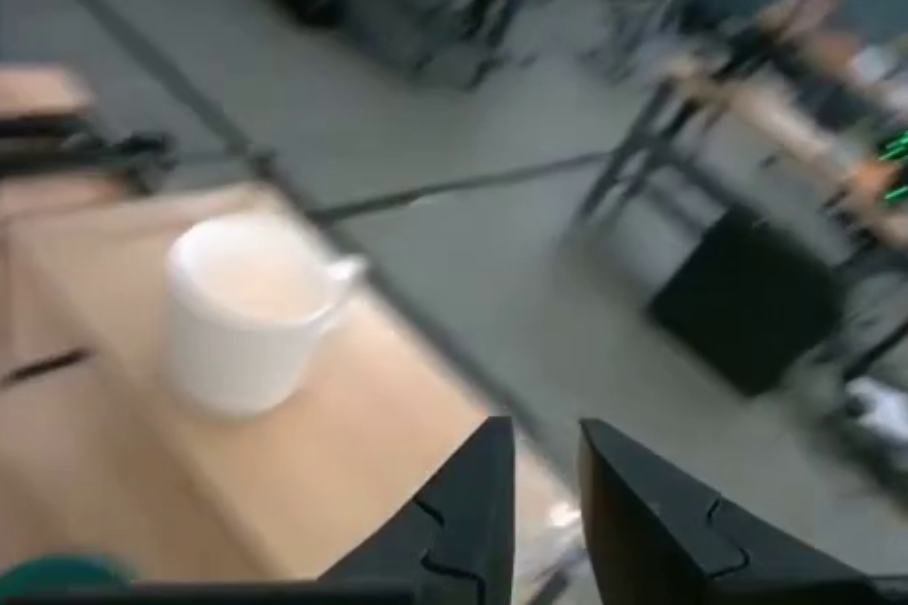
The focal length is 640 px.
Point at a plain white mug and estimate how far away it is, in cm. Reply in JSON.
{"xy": [259, 290], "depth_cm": 34.5}
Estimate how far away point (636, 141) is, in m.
2.834
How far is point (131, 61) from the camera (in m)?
2.349
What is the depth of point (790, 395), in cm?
284.8
